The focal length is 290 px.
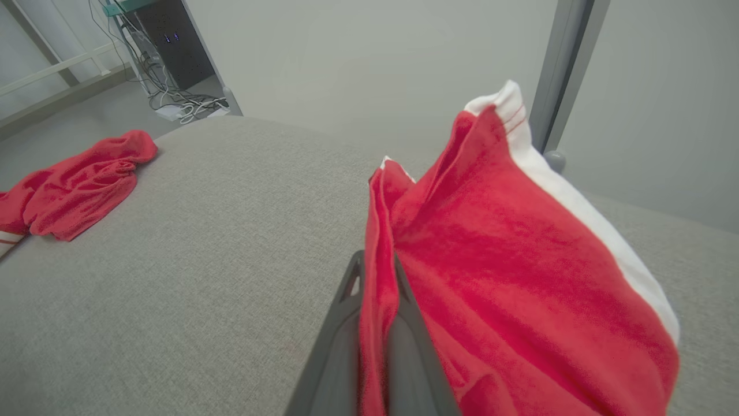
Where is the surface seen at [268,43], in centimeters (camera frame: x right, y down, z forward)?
(-26.2, -48.4, 72.3)

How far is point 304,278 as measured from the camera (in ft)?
0.715

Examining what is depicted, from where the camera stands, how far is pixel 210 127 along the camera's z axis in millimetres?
476

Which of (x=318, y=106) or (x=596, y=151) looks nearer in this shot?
(x=596, y=151)

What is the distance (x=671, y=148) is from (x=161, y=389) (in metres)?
0.645

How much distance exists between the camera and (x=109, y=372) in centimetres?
19.2

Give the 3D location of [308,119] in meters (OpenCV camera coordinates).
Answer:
(-0.182, -0.327, 0.836)

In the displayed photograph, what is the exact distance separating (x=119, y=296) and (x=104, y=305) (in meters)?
0.013

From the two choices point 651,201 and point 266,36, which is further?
point 266,36

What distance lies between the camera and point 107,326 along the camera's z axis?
8.59 inches

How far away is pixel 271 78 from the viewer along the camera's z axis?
806 millimetres

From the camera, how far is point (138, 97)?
176.6cm

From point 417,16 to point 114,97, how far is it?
2316mm

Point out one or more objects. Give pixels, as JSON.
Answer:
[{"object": "red cloth", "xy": [491, 260]}]

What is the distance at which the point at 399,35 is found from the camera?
20.81 inches

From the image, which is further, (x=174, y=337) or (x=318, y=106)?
(x=318, y=106)

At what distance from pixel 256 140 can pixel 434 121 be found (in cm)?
37.4

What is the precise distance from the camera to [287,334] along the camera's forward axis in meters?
0.190
